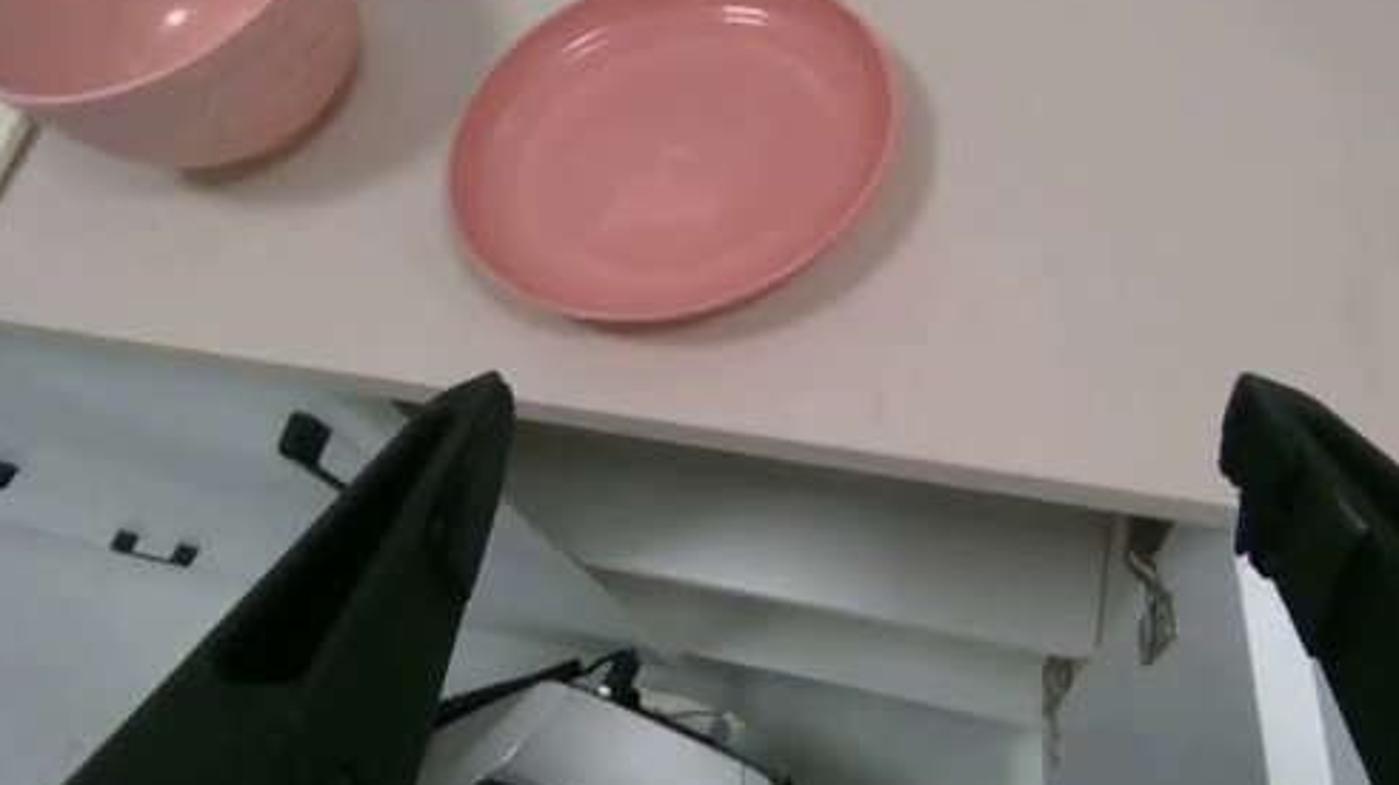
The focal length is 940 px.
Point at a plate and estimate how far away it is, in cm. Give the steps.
Pixel: (675, 141)
Endpoints: (452, 145), (892, 145)
Size in the image = 892 - 452 = 440 px
Real size ~ 16.8 cm
Distance = focal length * real size / size in the image = 940 * 16.8 / 440 = 35.9 cm
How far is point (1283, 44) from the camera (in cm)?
33.9
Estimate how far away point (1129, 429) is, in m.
0.283
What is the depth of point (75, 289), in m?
0.378
